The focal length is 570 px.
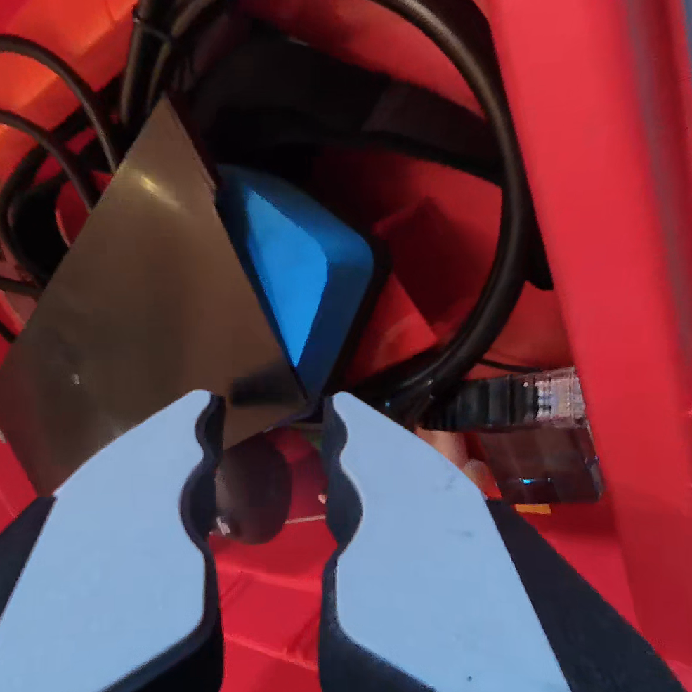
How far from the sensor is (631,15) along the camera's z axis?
0.297 ft

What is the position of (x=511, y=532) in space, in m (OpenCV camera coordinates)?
(0.025, 0.030, 0.088)

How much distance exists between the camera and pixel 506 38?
0.310ft

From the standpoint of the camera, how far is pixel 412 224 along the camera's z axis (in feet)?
0.529

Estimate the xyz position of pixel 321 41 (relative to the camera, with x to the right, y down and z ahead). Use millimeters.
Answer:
(-9, -74, 161)

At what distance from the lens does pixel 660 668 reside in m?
0.068

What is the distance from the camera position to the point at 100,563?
0.073 meters

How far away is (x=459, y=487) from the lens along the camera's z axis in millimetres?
97

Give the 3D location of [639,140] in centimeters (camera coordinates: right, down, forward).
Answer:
(3.9, -2.6, 9.1)

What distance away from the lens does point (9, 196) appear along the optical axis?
0.660 feet

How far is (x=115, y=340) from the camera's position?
0.161 meters

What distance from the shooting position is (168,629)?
6.4 centimetres
